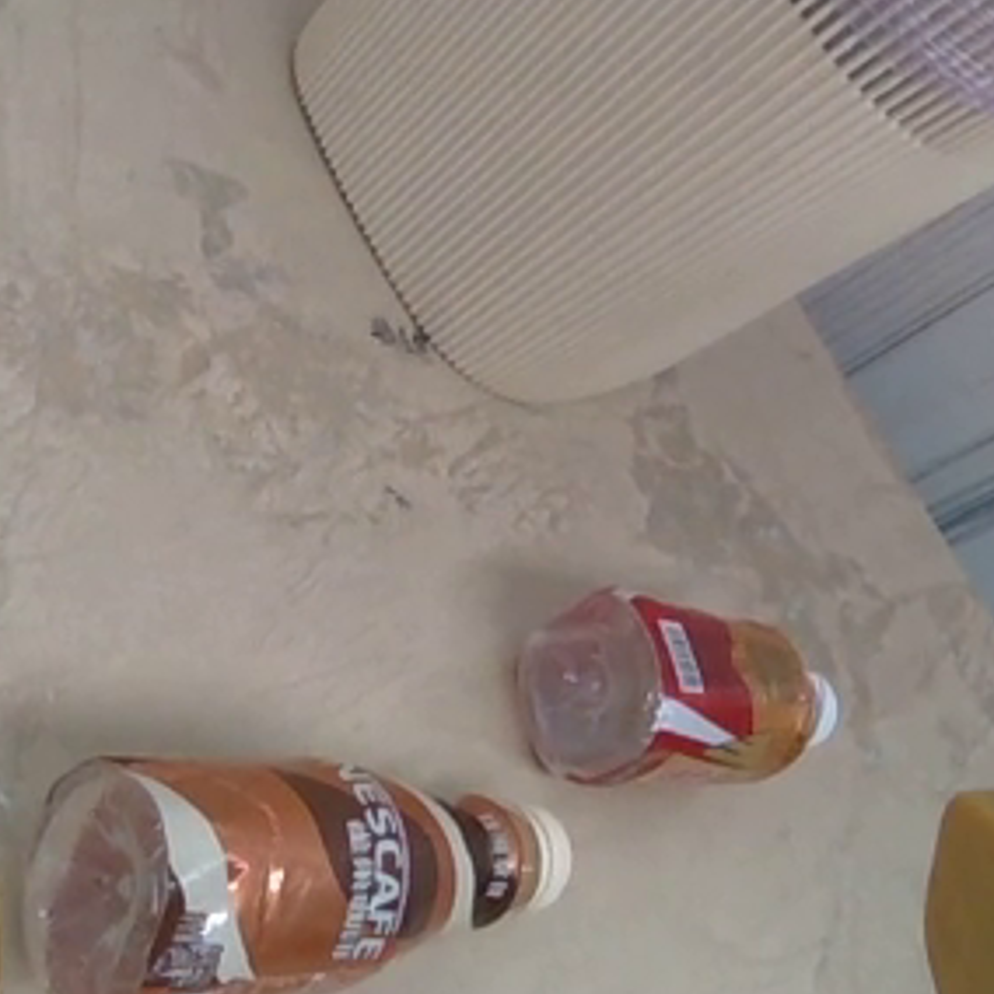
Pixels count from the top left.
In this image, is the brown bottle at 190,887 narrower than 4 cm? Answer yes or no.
no
